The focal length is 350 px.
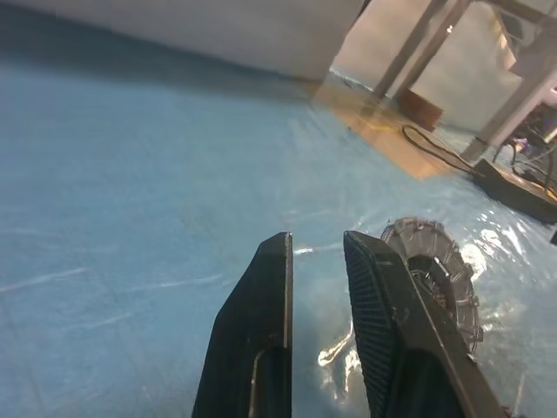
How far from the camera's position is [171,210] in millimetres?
232

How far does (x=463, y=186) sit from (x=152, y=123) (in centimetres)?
60.1

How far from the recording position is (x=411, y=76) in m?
0.983

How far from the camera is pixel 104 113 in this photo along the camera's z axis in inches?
11.50

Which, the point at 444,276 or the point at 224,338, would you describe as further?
the point at 444,276

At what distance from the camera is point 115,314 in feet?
0.518

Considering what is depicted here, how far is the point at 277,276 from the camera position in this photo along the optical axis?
7.5cm

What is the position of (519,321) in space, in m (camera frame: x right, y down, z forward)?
(0.230, 0.105, 0.322)

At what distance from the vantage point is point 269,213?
0.281 meters

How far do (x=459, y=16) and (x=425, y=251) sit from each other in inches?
38.60

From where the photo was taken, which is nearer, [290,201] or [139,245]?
[139,245]

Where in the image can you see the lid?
(435,275)

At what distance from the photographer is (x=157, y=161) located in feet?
0.888

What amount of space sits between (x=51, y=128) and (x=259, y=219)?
0.545 ft

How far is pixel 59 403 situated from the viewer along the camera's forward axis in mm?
123

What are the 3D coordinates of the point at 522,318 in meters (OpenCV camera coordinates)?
(0.239, 0.105, 0.330)

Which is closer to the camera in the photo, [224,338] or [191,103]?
[224,338]

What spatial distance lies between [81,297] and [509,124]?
0.894 m
